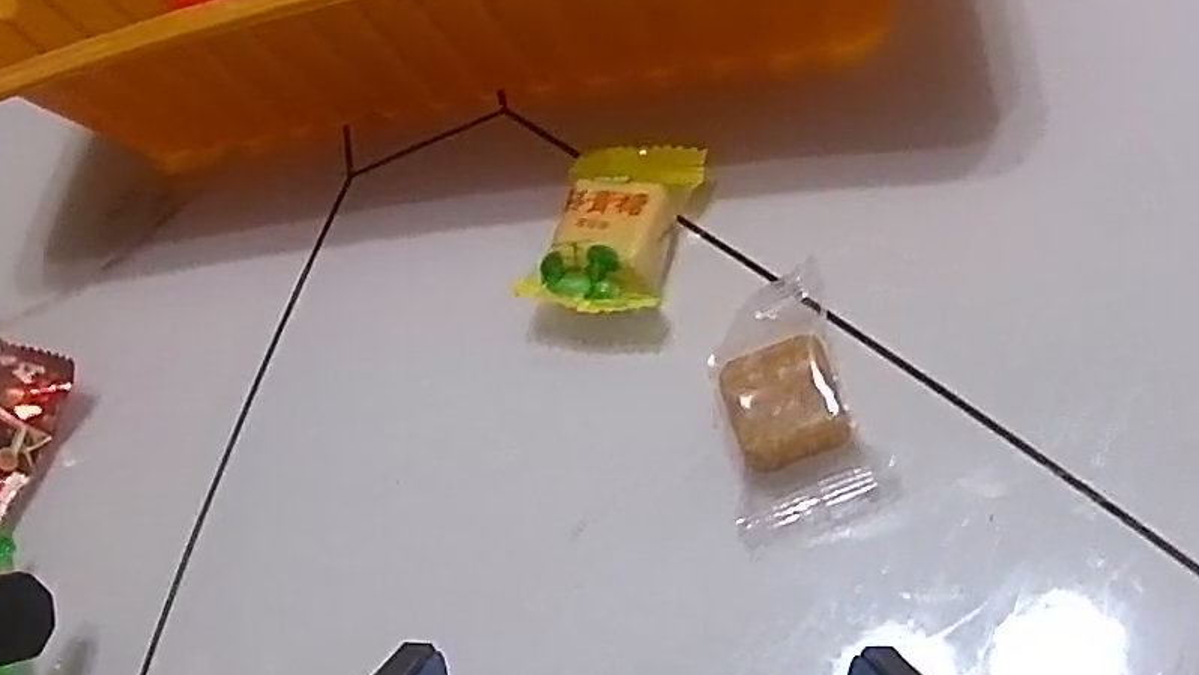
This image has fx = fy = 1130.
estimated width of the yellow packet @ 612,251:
25 mm
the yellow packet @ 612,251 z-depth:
236 mm
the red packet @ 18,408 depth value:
266 mm
